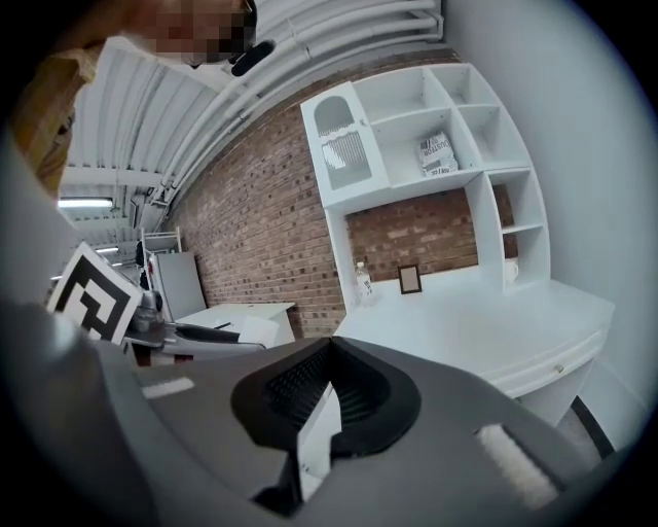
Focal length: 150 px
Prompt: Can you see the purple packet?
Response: nope

Prompt: Does this frame include the brick wall?
Response: yep

Prompt: the depth at point (261, 155)?
Response: Maybe 113 centimetres.

Prompt: Locate the bottle and estimate the distance from the camera (cm). Not visible? Then just say 'skip'.
Response: (363, 283), 71 centimetres

Prompt: Locate a printed packet with one point. Not visible? Then just say 'skip'.
Response: (438, 153)

Prompt: So how far is point (331, 218) from point (390, 247)?
Response: Approximately 40 centimetres.

